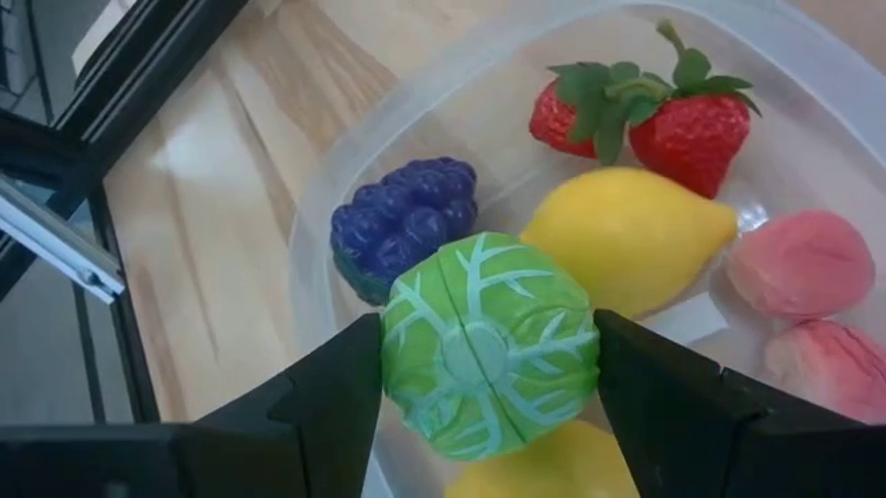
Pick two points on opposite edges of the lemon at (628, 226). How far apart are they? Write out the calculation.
Actual size ≈ 4.4 cm
Edge pixels: (575, 178), (691, 282)
Apparent size = √((691 − 575)² + (282 − 178)²) = 156 px
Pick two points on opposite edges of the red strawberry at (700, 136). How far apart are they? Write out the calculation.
Actual size ≈ 2.6 cm
Edge pixels: (655, 113), (734, 154)
Apparent size = √((734 − 655)² + (154 − 113)²) = 89 px
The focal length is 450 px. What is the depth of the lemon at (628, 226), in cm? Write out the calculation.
Depth = focal length × actual size / apparent size = 450 × 4.4 / 156 = 12.7 cm
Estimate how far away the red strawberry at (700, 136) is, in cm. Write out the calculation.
Depth = focal length × actual size / apparent size = 450 × 2.6 / 89 = 13.1 cm
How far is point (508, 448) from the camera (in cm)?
9.6
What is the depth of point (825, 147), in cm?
13.8
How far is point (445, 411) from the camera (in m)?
0.093
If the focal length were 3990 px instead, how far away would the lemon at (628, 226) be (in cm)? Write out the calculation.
Depth = focal length × actual size / apparent size = 3990 × 4.4 / 156 = 112.5 cm
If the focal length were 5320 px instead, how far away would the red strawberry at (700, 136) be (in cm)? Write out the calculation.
Depth = focal length × actual size / apparent size = 5320 × 2.6 / 89 = 155.4 cm
